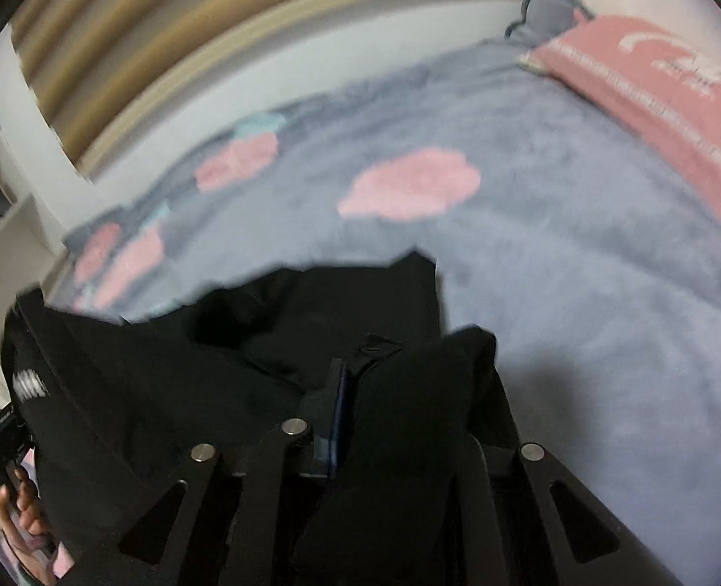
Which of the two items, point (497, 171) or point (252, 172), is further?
point (252, 172)

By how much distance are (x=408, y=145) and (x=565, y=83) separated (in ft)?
1.09

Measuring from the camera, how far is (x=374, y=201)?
31.4 centimetres

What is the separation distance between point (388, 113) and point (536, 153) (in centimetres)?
26.9

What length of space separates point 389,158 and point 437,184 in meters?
0.10

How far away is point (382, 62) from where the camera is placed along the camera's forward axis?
56.0 cm

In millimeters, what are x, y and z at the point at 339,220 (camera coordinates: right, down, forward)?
(-22, -76, 312)

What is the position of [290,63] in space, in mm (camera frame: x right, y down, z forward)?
(-167, -535, 541)

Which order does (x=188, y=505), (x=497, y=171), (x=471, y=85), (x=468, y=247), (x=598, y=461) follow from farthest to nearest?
(x=471, y=85) → (x=497, y=171) → (x=468, y=247) → (x=598, y=461) → (x=188, y=505)

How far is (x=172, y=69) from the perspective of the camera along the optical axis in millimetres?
458

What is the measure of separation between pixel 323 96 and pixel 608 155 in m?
0.58

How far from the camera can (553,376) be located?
0.492ft

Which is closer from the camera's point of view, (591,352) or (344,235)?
(591,352)

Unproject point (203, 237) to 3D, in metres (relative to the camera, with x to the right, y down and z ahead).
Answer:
(-0.243, -0.086, 0.417)

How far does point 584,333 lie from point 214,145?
796 mm

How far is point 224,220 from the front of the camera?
42.3 cm

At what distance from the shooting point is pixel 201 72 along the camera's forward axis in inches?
19.32

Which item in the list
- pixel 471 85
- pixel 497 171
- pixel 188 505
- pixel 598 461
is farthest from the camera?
pixel 471 85

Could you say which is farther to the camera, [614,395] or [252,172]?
[252,172]

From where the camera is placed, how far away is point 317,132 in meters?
0.49

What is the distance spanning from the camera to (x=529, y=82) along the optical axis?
0.37m

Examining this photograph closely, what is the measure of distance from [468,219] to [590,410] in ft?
0.61

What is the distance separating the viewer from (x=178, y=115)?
578 millimetres
